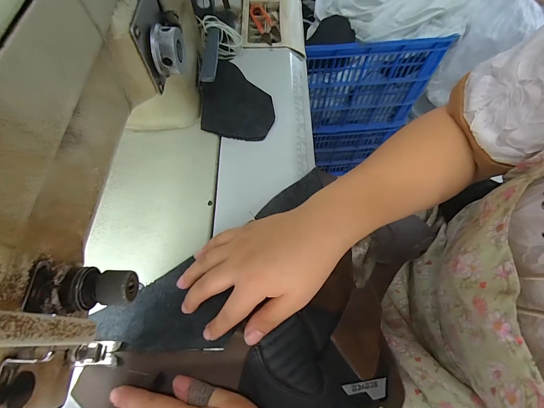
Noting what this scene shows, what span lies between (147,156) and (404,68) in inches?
26.52

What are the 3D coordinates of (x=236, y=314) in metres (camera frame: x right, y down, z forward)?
(-0.030, 0.093, 0.240)

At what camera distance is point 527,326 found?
0.695ft

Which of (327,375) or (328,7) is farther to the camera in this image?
(328,7)

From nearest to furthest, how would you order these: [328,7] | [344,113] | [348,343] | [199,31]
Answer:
[348,343] < [199,31] < [328,7] < [344,113]

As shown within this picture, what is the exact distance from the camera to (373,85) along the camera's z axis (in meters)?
0.76

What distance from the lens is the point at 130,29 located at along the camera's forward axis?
0.655 feet

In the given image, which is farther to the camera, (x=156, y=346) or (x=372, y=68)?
(x=372, y=68)

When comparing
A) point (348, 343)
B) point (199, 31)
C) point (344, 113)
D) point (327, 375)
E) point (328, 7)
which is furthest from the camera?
point (344, 113)

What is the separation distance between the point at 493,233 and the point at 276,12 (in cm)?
46.7

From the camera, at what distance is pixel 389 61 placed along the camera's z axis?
0.69 meters

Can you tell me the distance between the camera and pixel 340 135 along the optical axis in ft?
3.04

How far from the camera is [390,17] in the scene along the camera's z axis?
63.8 centimetres

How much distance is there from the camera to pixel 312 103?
2.633 ft

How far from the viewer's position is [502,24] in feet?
2.33

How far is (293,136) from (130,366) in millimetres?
305

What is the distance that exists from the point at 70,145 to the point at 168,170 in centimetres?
17.7

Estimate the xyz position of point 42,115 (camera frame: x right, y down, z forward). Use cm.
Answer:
(-11.0, -4.2, 13.7)

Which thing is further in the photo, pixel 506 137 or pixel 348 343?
pixel 348 343

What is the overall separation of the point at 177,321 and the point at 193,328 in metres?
0.02

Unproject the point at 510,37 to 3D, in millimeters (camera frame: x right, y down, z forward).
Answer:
(603, -421, 720)

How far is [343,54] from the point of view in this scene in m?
0.66

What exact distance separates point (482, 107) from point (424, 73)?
23.07 inches
